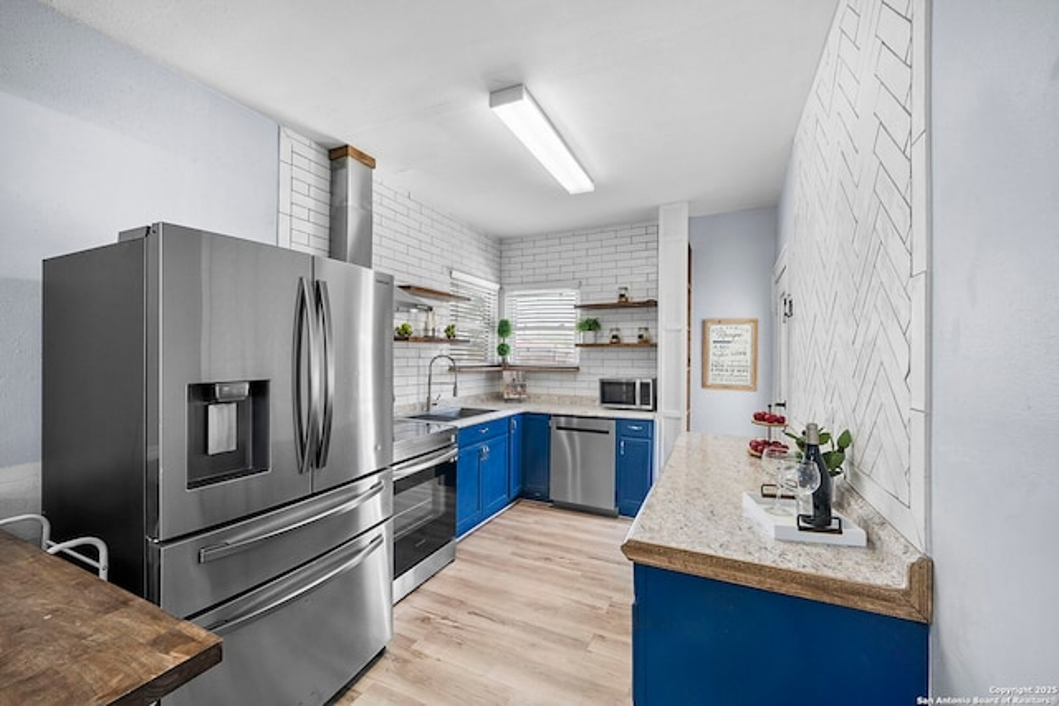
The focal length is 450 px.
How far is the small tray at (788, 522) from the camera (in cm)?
117.9
